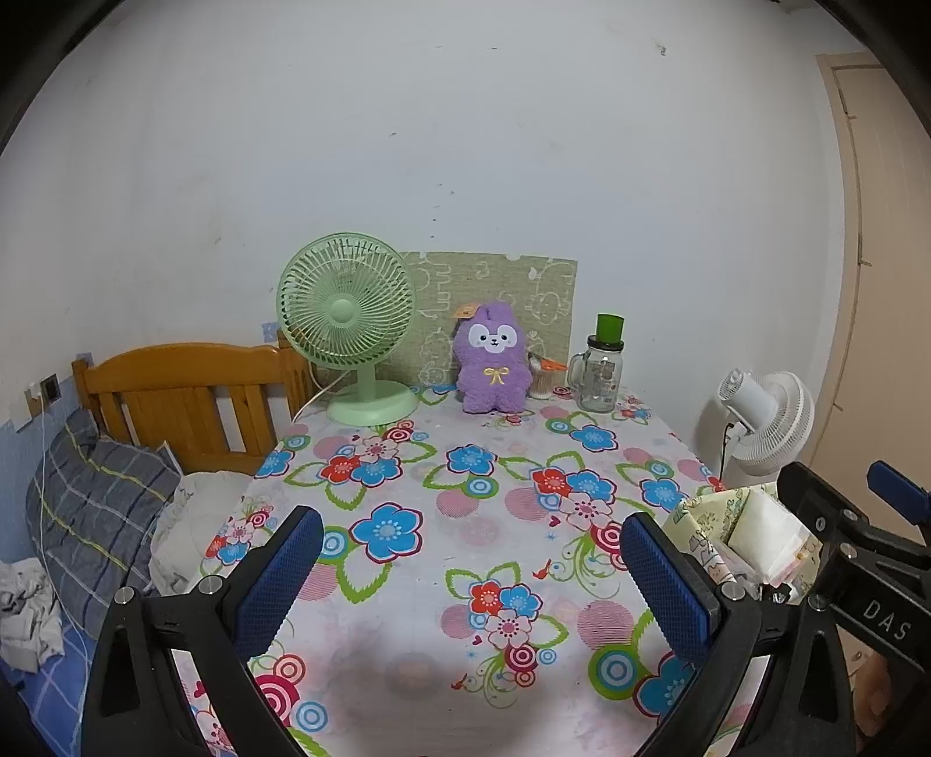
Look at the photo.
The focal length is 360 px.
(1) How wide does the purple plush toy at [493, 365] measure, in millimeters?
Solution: Around 126 millimeters, I'd say.
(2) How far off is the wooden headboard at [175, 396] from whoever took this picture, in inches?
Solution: It's roughly 27.3 inches from the lens.
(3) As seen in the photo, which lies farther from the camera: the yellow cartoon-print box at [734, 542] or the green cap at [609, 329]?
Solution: Looks like the green cap.
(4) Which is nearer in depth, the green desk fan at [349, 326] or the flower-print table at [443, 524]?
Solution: The flower-print table is closest.
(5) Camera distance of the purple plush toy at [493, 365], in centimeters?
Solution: Looks like 63.9 centimeters.
